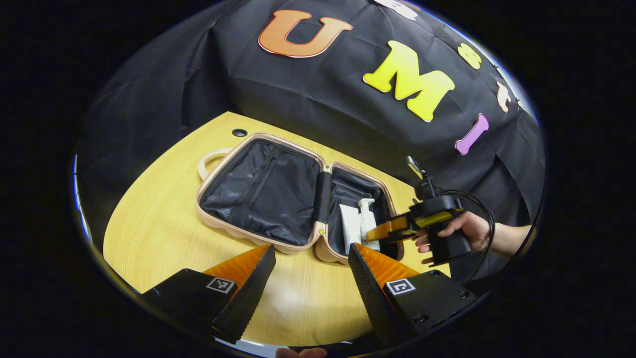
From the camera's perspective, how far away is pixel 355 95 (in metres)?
0.468

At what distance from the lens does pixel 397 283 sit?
0.064 meters

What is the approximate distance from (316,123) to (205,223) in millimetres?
513

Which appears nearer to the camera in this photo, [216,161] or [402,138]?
[216,161]

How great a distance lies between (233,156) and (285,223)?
0.187 metres

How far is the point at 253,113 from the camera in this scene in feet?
1.727

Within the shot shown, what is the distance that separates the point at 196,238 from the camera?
20.2 cm

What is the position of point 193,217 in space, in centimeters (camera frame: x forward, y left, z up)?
(22.5, 23.7, -8.0)

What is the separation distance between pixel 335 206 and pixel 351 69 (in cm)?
50.8

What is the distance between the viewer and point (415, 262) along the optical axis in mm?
398

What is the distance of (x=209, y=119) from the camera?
51.7 centimetres

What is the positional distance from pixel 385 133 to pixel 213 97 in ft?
2.375

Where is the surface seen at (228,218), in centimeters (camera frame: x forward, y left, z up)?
(22.3, 14.6, -6.9)

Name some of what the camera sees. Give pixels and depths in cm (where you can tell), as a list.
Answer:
- white tube [351, 224]: 38.5 cm
- white pump bottle [367, 214]: 42.5 cm
- wooden table [164, 233]
- pink suitcase [208, 219]: 19.8 cm

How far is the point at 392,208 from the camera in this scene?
0.419 metres

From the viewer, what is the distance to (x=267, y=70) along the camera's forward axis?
15.72 inches

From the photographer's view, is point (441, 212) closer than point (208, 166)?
Yes
